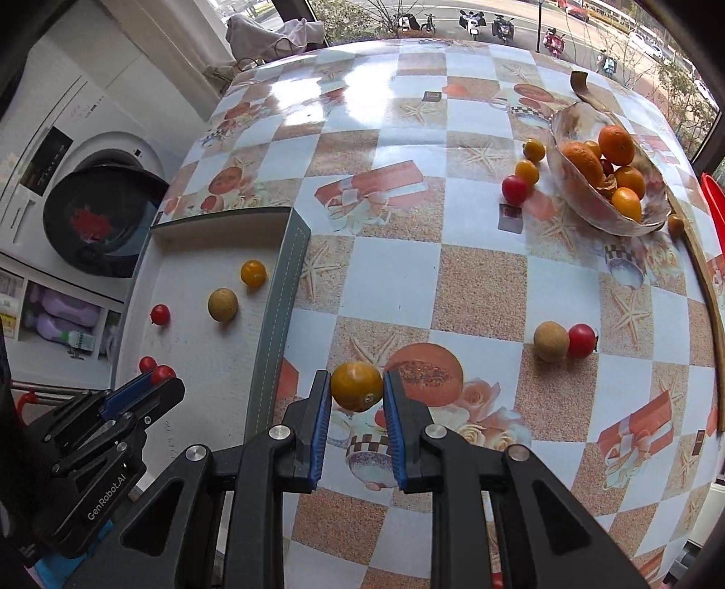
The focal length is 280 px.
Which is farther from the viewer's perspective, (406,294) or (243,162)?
(243,162)

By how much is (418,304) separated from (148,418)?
0.190 metres

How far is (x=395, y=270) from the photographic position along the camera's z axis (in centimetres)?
19.7

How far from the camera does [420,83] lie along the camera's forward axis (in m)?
0.245

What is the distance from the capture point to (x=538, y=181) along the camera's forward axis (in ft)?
0.595

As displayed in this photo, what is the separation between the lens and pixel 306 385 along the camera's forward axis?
19.4 centimetres

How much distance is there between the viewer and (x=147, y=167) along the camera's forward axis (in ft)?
2.305

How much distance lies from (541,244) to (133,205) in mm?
1119

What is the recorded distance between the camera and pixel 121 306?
0.762 metres

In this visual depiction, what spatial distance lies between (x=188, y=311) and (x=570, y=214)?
0.357m

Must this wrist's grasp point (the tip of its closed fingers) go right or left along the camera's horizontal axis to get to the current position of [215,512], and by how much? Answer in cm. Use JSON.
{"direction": "left", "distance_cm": 3.9}

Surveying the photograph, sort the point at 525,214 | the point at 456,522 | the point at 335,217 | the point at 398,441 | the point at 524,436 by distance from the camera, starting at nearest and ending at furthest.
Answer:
1. the point at 456,522
2. the point at 398,441
3. the point at 524,436
4. the point at 525,214
5. the point at 335,217

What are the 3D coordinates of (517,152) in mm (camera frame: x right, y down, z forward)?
(147, -143, 192)

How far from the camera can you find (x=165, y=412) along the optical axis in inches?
5.35

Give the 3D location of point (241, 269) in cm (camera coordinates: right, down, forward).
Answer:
(-10.2, -3.6, 23.3)

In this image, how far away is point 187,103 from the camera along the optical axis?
85.5cm

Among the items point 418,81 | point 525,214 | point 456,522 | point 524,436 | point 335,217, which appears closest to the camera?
point 456,522

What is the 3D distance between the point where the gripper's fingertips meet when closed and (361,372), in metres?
0.022

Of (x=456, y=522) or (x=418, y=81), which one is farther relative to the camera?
(x=418, y=81)

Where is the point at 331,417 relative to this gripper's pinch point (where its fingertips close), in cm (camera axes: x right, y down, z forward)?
(-1.8, 3.9, 5.4)

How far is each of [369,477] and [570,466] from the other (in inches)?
5.71

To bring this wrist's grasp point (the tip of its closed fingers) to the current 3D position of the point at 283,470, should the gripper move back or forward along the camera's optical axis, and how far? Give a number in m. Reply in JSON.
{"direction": "back", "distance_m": 0.064}

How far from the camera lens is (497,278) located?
0.575 ft

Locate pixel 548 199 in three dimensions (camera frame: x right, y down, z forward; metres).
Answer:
(0.158, -0.091, 0.176)

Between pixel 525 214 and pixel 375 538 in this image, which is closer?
pixel 375 538

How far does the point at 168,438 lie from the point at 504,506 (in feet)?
0.947

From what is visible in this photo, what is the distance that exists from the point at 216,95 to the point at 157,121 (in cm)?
26.4
